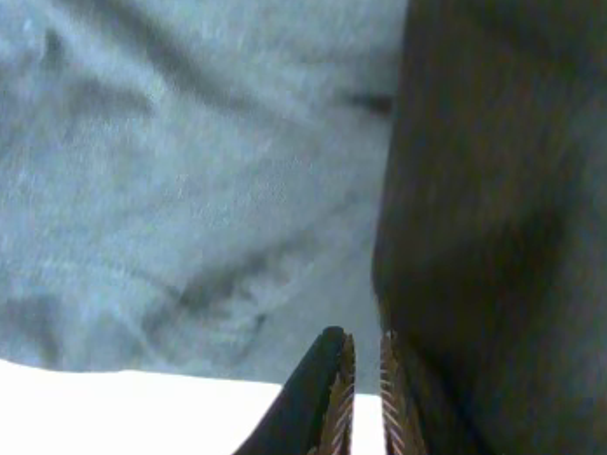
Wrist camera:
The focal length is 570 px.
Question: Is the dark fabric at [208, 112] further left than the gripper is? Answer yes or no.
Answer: yes

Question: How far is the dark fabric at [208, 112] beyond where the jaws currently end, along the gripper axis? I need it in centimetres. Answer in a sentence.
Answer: Measured along the approach axis, the fingertips are short of the dark fabric at [208, 112] by 8.2 centimetres.

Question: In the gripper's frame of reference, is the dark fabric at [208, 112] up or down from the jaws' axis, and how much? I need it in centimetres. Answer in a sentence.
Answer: The vertical component of the dark fabric at [208, 112]'s offset from the gripper axis, in the wrist image, is 1.3 centimetres up.

